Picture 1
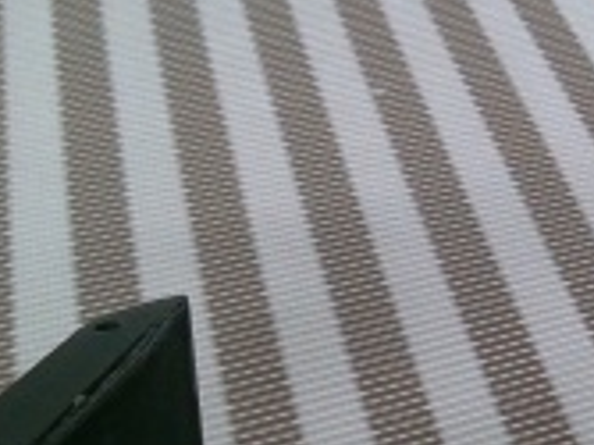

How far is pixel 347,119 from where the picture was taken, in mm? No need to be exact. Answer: 179 millimeters
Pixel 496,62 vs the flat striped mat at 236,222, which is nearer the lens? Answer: The flat striped mat at 236,222
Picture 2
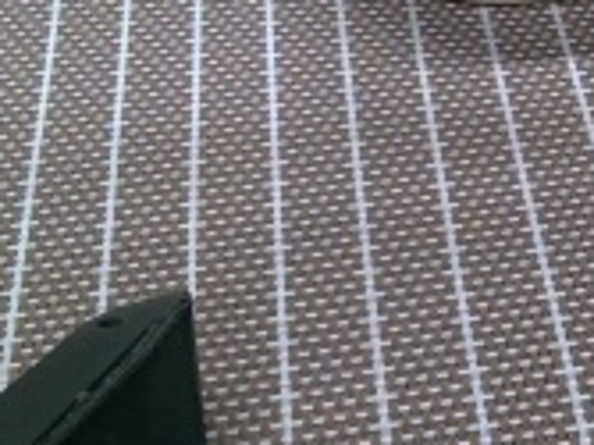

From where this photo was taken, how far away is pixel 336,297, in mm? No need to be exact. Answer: 112 millimeters
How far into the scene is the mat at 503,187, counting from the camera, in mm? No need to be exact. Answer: 117 millimeters
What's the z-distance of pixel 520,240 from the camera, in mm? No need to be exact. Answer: 112 millimeters
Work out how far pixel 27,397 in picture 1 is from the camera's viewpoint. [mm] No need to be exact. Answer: 75 millimeters
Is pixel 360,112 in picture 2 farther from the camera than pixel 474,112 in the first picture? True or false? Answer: False
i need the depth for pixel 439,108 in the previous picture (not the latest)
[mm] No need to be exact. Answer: 179 millimeters
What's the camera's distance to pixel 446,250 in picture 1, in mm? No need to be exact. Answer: 154 millimeters
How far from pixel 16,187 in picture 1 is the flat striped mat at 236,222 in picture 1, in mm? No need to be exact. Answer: 46 millimeters
